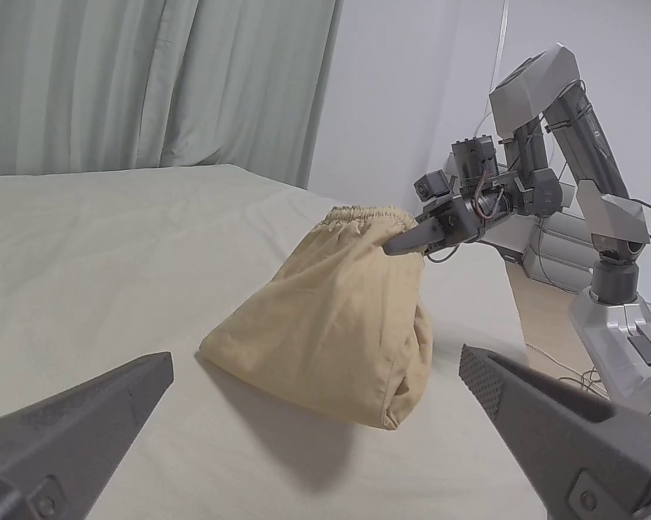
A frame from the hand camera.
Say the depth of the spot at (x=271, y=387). It's 31.3 cm away.
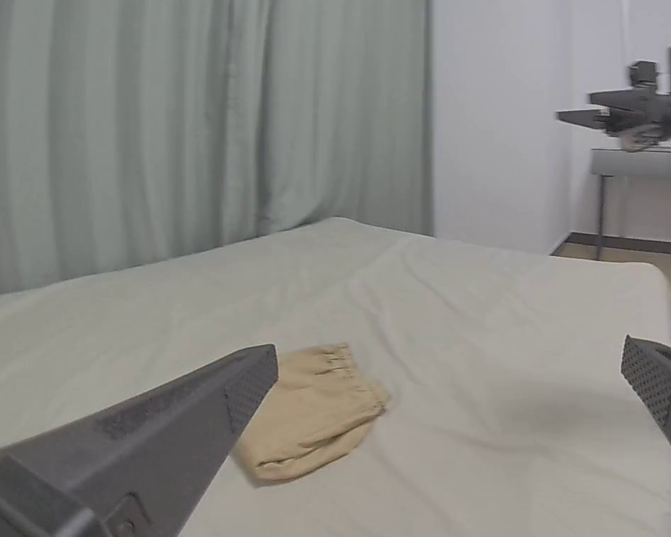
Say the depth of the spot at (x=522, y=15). It's 157.6 cm away.
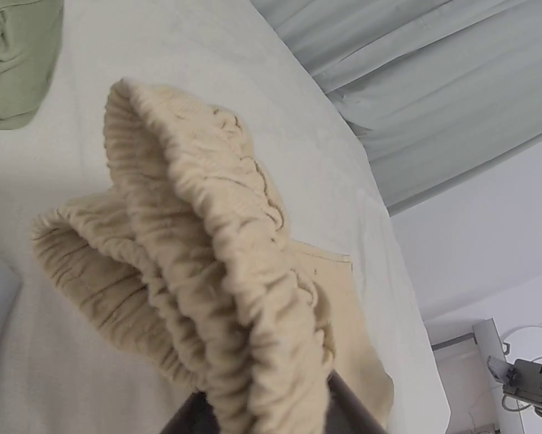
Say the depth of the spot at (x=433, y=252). It's 192.2 cm away.
